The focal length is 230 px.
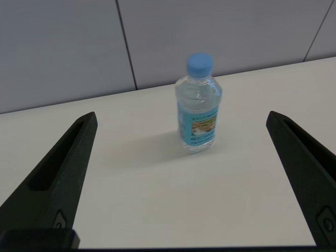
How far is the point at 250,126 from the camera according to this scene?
43.3 cm

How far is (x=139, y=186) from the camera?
0.37 metres

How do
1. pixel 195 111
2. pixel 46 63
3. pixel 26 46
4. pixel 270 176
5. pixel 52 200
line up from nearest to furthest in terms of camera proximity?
pixel 52 200, pixel 195 111, pixel 270 176, pixel 26 46, pixel 46 63

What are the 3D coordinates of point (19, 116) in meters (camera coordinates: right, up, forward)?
(-0.328, 0.021, 0.494)

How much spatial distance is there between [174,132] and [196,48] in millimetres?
182

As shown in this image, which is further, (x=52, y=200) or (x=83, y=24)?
(x=83, y=24)

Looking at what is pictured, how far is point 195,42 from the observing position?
45.3 cm

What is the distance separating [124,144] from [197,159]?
0.14m

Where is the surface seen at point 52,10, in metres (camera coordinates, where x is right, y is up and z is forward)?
(-0.187, 0.186, 0.364)

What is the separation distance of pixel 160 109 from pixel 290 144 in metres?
0.39

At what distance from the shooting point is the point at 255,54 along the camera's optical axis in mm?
504

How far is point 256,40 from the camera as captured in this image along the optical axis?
0.47 meters

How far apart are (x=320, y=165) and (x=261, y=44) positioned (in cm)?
46.8

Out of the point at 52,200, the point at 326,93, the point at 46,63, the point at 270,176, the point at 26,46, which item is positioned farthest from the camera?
the point at 326,93

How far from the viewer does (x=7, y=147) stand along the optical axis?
0.44 metres

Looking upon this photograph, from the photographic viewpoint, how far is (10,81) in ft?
1.46

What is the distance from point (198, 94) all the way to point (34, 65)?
328 mm

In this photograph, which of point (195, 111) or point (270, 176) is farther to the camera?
point (270, 176)

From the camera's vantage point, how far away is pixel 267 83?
506 millimetres

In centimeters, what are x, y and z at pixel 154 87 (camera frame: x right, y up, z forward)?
(-3.2, 8.9, 52.5)

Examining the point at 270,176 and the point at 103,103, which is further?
the point at 103,103

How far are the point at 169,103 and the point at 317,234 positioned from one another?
420 mm

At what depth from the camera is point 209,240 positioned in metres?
0.31
